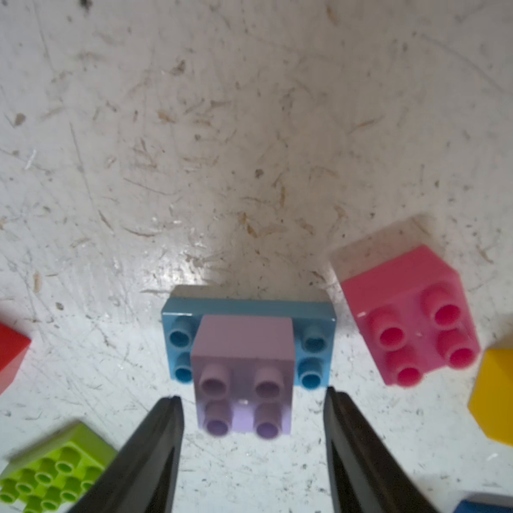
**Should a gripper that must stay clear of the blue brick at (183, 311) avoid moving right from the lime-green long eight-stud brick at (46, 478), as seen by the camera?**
Yes.

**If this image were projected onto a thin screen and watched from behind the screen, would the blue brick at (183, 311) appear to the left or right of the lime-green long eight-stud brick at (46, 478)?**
Left.

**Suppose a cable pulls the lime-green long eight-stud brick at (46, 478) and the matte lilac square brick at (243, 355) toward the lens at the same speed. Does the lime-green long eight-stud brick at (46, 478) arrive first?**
No.

